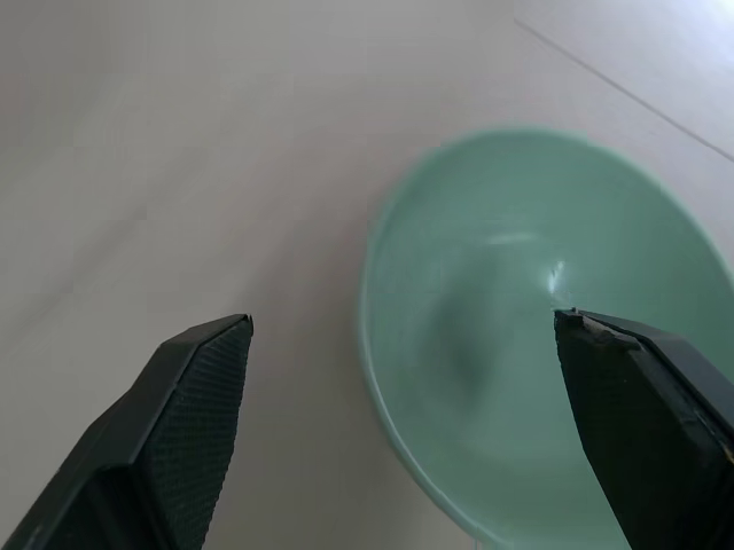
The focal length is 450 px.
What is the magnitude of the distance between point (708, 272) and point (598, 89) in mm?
138

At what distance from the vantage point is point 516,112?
0.738 feet

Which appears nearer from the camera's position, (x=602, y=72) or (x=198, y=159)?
(x=198, y=159)

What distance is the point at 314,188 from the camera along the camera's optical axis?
175 millimetres

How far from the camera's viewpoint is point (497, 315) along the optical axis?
0.17 m

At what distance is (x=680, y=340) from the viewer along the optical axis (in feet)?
0.24

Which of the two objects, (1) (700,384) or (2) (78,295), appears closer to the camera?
(1) (700,384)

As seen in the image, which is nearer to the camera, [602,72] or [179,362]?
[179,362]

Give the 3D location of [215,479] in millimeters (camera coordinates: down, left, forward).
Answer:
(35, 25, 78)

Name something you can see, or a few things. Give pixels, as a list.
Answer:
- green bowl [540,343]

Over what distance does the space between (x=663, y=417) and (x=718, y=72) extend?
33.2 centimetres

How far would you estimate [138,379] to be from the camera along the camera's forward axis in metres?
0.07

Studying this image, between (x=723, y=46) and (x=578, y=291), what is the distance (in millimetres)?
260

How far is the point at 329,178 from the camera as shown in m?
0.18

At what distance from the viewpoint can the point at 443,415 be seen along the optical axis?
0.479ft

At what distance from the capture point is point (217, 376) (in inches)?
3.18

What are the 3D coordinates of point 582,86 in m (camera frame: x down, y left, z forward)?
(-0.108, -0.124, 0.249)

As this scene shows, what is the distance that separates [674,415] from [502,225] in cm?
11.8
